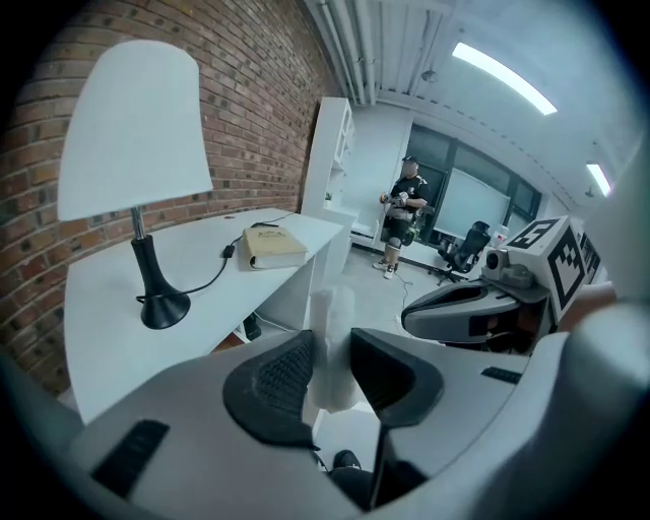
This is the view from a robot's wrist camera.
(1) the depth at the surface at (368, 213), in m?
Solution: Around 2.63 m
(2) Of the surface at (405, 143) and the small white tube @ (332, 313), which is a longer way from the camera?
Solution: The surface at (405, 143)
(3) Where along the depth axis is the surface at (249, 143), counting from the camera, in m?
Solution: Around 0.74 m
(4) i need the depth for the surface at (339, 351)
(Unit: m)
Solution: Around 0.10 m
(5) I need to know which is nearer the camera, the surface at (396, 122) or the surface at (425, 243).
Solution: The surface at (396, 122)
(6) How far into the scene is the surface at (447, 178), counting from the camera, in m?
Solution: Around 2.30 m
